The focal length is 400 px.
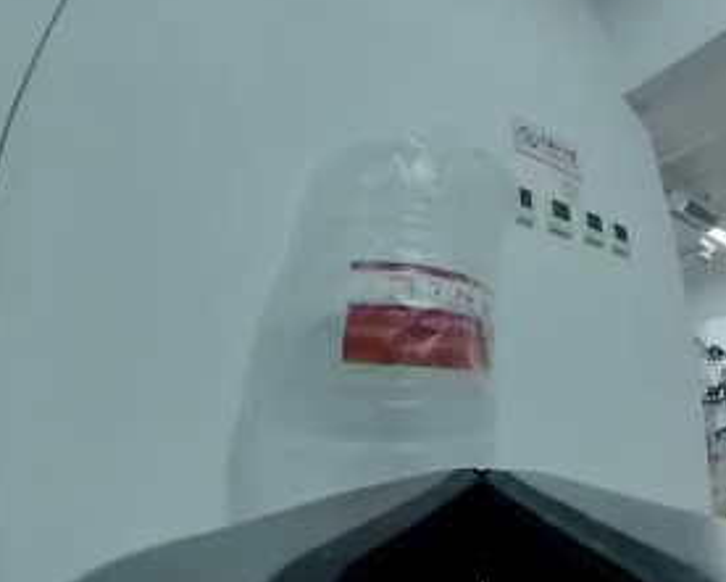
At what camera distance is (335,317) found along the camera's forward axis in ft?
1.299

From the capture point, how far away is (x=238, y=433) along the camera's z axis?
1.738 ft

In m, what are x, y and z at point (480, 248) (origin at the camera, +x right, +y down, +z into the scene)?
(0.135, -0.050, 0.451)

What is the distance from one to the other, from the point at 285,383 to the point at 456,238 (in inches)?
9.51

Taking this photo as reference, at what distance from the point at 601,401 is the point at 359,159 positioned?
2.591 feet

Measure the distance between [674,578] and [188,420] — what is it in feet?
1.822

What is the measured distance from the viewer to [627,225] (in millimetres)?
1059

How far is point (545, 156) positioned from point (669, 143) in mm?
3463

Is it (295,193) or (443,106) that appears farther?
(443,106)

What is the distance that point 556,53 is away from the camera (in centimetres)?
114.5

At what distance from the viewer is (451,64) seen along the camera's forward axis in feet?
2.913

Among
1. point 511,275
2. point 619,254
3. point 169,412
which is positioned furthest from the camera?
point 619,254

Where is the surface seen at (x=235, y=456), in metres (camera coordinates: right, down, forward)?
(-0.173, 0.213, 0.519)

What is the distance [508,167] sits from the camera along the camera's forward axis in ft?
2.871

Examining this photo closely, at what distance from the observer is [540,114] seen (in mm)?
997

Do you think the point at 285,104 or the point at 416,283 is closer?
the point at 416,283

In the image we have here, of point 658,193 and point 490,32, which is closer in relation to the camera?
point 490,32

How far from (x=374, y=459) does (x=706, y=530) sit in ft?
1.112

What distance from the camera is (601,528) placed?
6.1cm

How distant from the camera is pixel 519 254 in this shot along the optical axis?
32.17 inches

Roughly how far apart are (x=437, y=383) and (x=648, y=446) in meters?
0.900

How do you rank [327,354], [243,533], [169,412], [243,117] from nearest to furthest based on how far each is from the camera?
[243,533] → [327,354] → [169,412] → [243,117]

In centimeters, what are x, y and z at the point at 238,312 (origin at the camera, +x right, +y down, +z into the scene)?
(-17.4, 2.9, 57.1)
